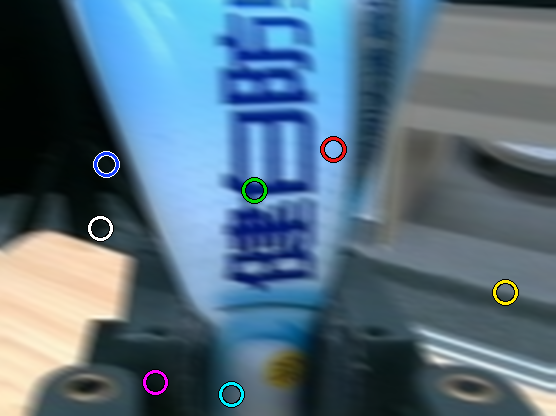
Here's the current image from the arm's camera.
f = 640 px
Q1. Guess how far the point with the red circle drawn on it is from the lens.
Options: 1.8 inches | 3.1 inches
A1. 3.1 inches

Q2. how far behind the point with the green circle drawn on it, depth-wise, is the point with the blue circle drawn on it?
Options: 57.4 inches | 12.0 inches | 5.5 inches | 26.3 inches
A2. 57.4 inches

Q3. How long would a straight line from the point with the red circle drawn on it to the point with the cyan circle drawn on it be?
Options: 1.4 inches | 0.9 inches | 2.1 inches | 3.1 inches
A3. 1.4 inches

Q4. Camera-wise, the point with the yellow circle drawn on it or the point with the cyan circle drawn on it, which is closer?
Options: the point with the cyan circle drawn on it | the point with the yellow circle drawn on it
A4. the point with the cyan circle drawn on it

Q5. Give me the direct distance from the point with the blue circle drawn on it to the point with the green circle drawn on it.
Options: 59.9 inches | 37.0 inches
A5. 59.9 inches

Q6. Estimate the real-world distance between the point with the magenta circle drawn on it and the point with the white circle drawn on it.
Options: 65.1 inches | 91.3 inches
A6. 65.1 inches

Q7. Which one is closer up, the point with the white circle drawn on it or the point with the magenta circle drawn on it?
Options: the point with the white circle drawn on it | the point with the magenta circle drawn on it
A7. the point with the magenta circle drawn on it

